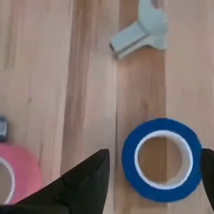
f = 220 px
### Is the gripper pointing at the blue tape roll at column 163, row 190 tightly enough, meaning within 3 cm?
Nope.

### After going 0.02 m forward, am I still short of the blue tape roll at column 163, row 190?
Yep.

